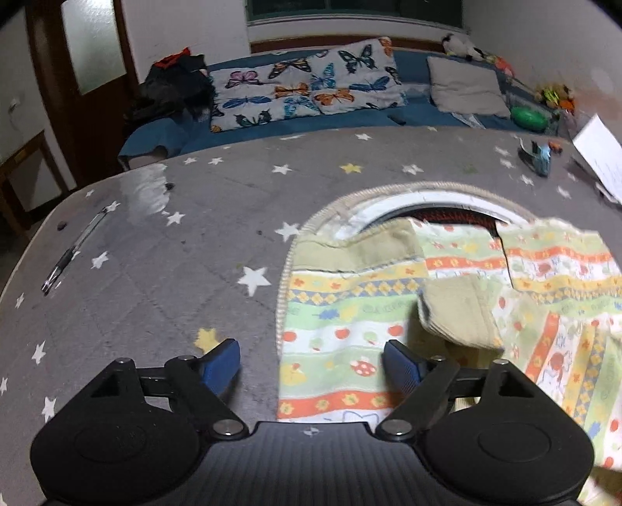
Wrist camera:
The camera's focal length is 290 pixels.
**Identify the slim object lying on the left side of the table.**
It is a pen.

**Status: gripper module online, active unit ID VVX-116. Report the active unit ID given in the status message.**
VVX-116

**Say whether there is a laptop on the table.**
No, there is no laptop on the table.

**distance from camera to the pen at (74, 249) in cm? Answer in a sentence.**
The camera depth at the pen at (74, 249) is 26.9 cm.

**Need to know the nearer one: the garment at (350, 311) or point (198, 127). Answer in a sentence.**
Looking at the garment at (350, 311) and point (198, 127), what sits nearer the lens is the garment at (350, 311).

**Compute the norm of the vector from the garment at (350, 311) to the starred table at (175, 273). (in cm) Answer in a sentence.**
As the crow flies, the garment at (350, 311) to the starred table at (175, 273) is 15.3 cm.

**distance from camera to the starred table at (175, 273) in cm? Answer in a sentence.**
The camera depth at the starred table at (175, 273) is 23.2 cm.

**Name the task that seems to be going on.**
Handling or folding a patterned cloth item

